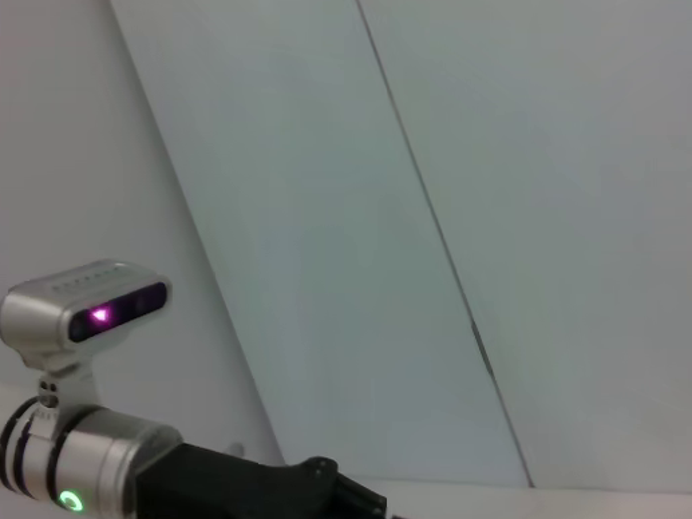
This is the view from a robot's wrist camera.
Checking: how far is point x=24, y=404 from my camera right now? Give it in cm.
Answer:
43.5 centimeters.
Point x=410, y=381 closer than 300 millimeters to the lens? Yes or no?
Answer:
No.
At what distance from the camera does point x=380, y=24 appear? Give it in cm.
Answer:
63.3 centimeters.
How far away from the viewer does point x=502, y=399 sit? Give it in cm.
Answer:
65.4 centimeters.
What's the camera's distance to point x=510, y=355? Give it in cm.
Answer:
63.3 centimeters.
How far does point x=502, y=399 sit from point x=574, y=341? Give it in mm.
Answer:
96 millimeters.
